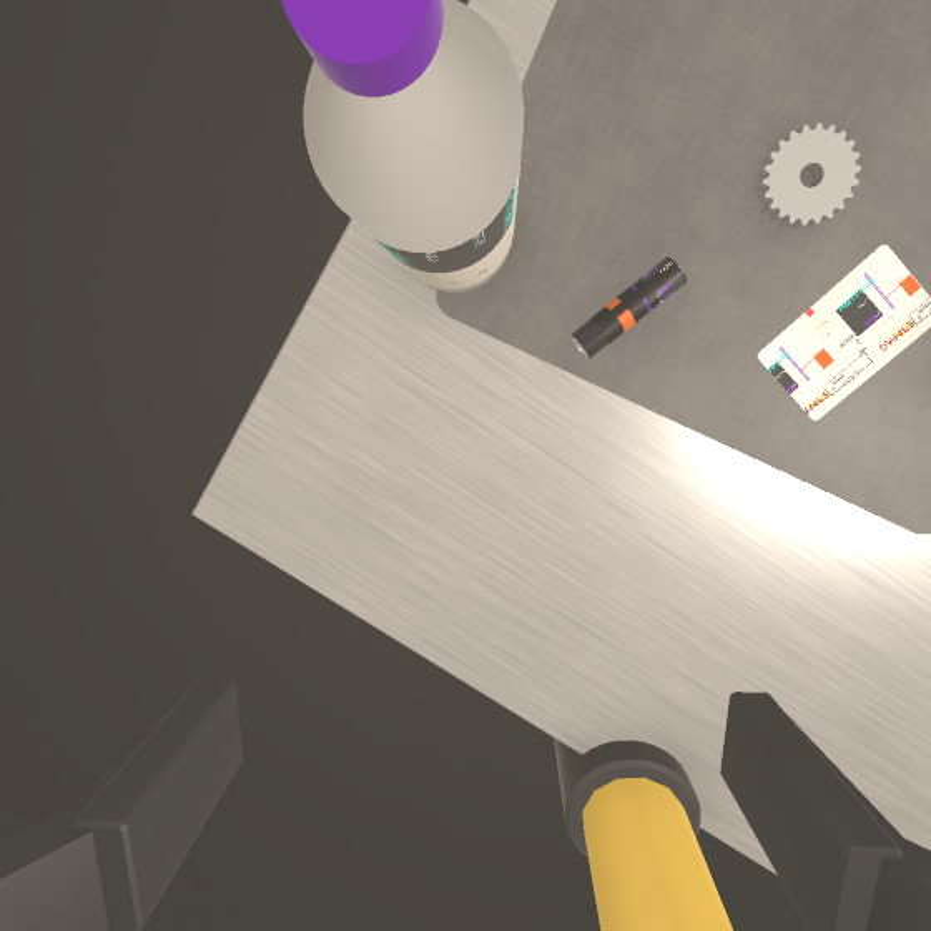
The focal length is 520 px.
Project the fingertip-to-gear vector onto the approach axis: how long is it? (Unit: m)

0.216 m.

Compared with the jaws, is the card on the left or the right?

Right.

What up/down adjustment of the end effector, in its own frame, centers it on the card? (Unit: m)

Up 0.080 m.

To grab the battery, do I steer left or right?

Right.

